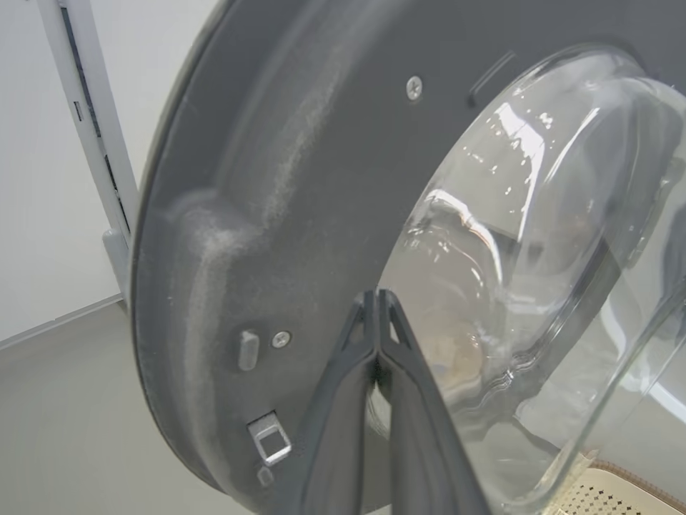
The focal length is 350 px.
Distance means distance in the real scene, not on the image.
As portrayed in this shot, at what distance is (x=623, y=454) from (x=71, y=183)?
98.1cm

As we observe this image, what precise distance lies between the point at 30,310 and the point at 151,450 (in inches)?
13.44

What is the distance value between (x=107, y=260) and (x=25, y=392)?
1.008 feet

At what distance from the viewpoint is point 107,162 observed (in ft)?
2.037

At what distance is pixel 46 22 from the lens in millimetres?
506

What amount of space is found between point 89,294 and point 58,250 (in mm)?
107

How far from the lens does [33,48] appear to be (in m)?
0.512

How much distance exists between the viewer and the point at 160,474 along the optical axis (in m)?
0.569

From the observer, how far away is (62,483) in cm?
55.0

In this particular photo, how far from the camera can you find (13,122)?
0.532m

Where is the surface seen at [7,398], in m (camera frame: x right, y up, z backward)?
(-0.643, -0.270, -0.682)

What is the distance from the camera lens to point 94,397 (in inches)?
27.05

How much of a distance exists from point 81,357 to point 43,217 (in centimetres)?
32.8

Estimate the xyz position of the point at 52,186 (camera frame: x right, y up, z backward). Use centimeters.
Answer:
(-46.9, 11.5, -59.6)

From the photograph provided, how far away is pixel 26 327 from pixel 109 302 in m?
0.136

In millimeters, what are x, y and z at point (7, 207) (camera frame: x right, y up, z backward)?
(-524, 79, -572)

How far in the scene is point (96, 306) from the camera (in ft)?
2.387

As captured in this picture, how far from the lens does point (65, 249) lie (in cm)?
64.8
